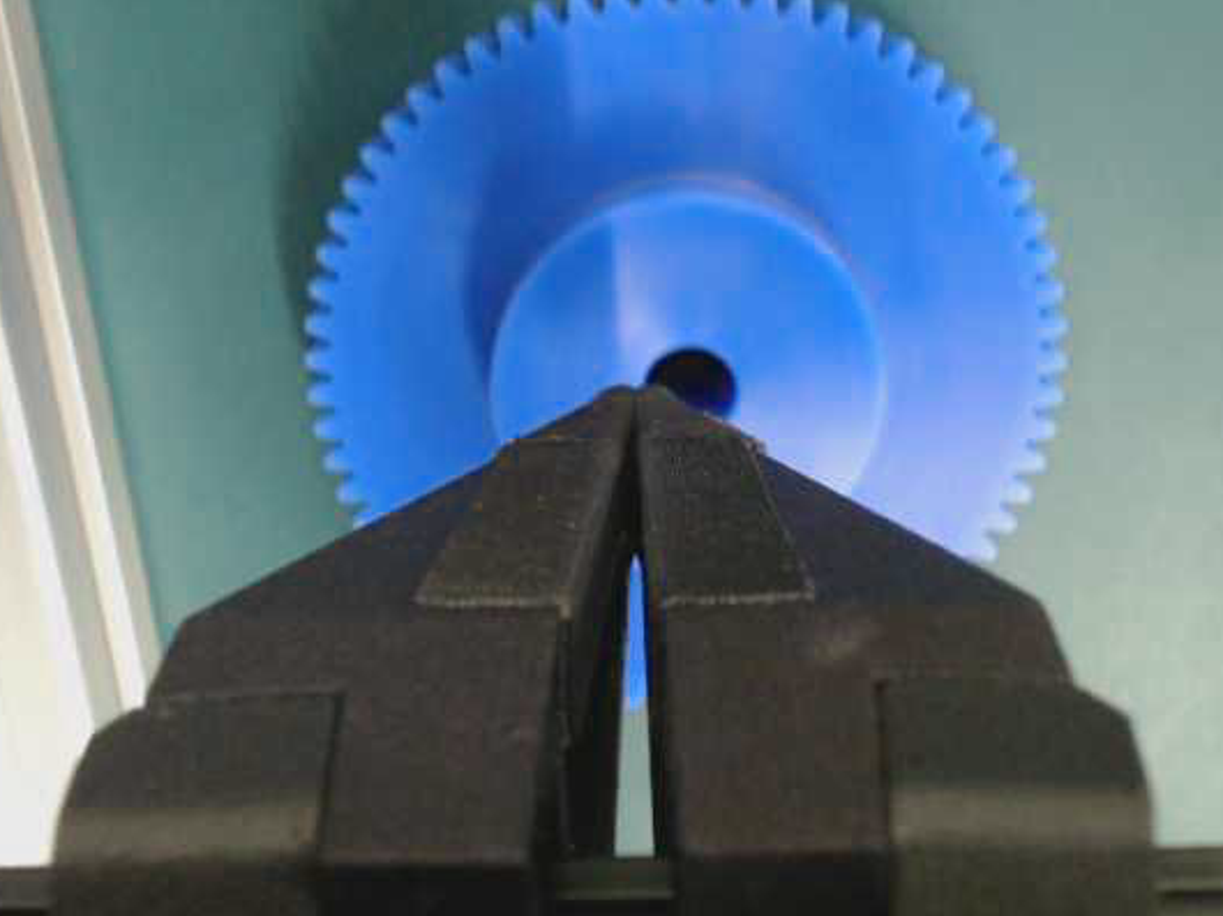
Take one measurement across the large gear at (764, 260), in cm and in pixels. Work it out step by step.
Real size ≈ 9.6 cm
Edge pixels: (333, 235), (1052, 278)
Size in the image = √((1052 − 333)² + (278 − 235)²) = 720 px
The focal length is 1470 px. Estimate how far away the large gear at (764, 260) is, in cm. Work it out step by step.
Depth = focal length × real size ÷ size in the image = 1470 × 9.6 ÷ 720 = 19.6 cm
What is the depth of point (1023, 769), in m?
0.08
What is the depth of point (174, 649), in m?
0.09
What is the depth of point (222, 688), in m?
0.09
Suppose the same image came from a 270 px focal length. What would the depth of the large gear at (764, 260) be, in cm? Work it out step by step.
Depth = focal length × real size ÷ size in the image = 270 × 9.6 ÷ 720 = 3.6 cm
